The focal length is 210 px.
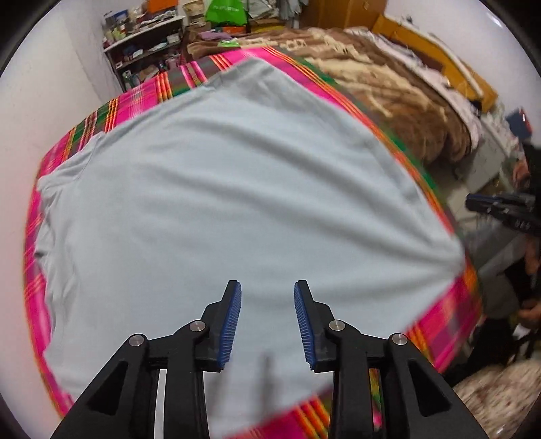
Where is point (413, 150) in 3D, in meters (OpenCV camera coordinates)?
(0.599, -0.343, 0.671)

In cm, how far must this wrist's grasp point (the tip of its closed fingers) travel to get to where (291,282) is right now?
6.7

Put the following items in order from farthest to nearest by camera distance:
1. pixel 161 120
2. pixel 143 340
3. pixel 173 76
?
pixel 173 76
pixel 161 120
pixel 143 340

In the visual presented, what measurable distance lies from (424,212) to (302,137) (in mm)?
196

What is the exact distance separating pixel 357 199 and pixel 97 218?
1.091 feet

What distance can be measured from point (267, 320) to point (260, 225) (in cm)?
9.4

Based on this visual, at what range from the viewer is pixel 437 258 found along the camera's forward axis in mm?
204

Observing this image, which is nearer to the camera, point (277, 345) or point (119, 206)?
point (277, 345)

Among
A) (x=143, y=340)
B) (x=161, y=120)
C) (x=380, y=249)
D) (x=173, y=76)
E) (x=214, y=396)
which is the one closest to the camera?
(x=143, y=340)

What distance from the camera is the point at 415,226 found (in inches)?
8.51

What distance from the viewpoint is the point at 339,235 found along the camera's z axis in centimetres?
21.0

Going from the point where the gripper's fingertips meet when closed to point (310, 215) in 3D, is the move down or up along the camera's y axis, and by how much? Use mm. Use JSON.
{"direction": "up", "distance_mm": 53}

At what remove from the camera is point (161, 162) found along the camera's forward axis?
238 millimetres

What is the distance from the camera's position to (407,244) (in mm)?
208

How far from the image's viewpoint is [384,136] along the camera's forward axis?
28.0cm

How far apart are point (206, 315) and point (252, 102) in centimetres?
31.3

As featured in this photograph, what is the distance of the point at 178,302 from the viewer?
18.2 centimetres

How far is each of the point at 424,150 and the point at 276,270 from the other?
93.6cm

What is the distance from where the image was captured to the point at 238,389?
0.154 m

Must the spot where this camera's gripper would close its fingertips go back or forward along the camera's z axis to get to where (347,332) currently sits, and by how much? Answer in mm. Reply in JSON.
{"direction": "back", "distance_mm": 57}

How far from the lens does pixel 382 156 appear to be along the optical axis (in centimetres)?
24.9

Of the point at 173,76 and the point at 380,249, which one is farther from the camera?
the point at 173,76

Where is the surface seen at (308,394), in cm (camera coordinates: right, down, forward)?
(3.7, 15.6, 15.3)

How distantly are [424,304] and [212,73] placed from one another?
21.31 inches

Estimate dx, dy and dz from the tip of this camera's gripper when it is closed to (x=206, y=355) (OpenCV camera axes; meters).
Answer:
(-0.023, 0.011, -0.065)

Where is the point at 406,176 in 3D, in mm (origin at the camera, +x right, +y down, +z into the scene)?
(191, -80, 240)
